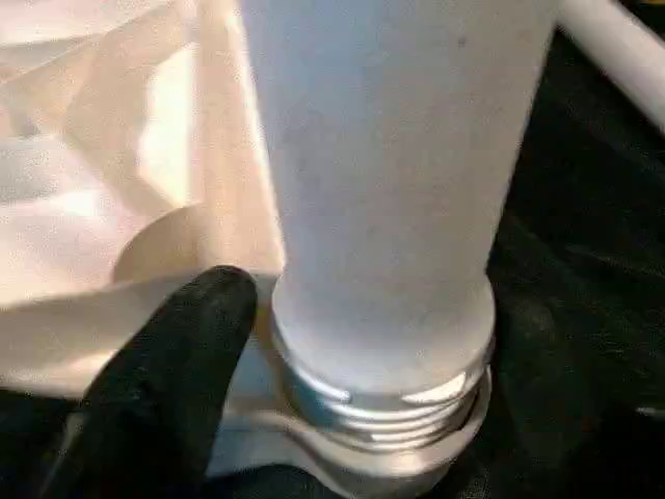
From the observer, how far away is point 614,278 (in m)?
0.196

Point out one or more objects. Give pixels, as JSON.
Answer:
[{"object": "threaded collar", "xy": [390, 427]}]
